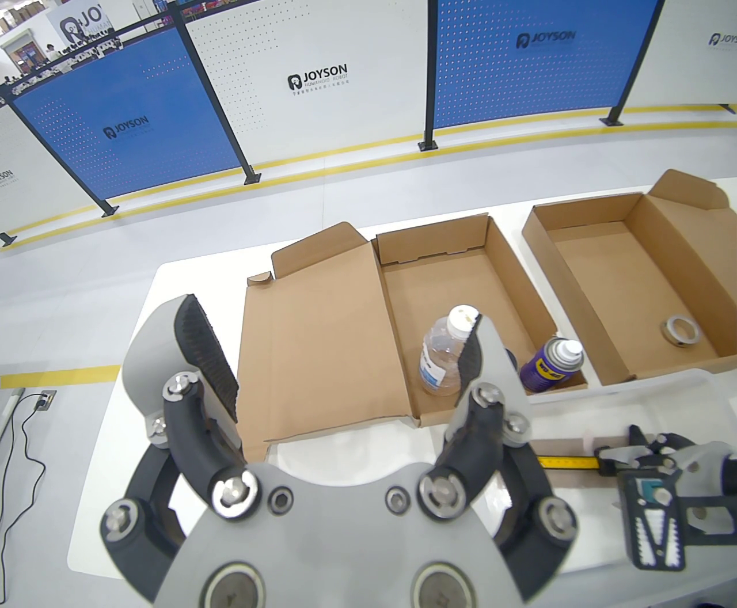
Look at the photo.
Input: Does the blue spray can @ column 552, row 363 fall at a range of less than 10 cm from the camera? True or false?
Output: false
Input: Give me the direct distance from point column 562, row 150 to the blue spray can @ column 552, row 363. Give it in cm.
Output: 241.8 cm
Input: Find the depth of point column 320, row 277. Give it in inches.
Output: 19.9 in
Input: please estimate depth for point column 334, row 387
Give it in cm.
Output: 39.0 cm
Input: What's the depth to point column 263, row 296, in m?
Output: 0.541 m
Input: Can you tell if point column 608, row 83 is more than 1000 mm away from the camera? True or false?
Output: true
